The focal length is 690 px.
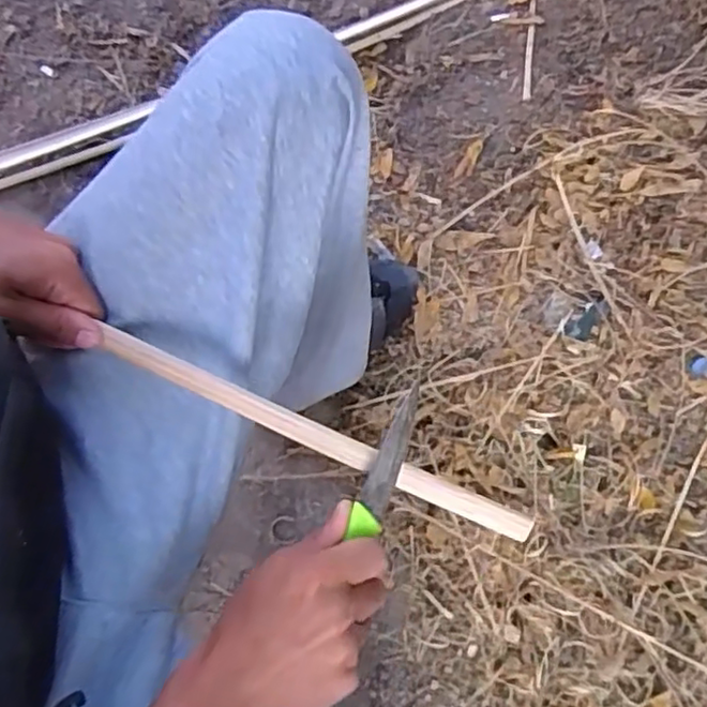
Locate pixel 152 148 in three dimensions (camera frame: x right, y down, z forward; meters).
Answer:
(-0.127, -0.130, 0.439)

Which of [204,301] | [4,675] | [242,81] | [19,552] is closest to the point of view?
[4,675]

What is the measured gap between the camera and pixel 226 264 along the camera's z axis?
1.473 ft

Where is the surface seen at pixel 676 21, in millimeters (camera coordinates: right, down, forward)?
(410, -421, 879)

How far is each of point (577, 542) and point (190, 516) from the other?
46.9 cm

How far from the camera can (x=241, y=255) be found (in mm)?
439

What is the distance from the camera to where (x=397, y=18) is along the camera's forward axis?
988 millimetres

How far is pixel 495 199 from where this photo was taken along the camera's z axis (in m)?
0.883

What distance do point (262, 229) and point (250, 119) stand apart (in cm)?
6.6

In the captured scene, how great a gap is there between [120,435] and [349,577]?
183 millimetres

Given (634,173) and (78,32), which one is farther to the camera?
(78,32)

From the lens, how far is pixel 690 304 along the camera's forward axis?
798 millimetres

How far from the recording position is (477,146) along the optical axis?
0.908 meters

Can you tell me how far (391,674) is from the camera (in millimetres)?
737

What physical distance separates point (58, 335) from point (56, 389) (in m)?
0.045

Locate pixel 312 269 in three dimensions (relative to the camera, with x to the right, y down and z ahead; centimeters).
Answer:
(-2.9, -5.9, 48.4)

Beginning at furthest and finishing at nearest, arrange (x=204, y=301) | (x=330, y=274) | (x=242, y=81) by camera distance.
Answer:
(x=330, y=274), (x=204, y=301), (x=242, y=81)

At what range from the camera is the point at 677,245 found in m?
0.820

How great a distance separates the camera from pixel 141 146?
444mm

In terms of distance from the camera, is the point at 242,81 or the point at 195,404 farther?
the point at 195,404

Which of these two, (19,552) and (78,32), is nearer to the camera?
(19,552)

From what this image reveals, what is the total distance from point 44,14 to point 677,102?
896mm

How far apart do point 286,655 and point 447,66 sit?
2.700 feet
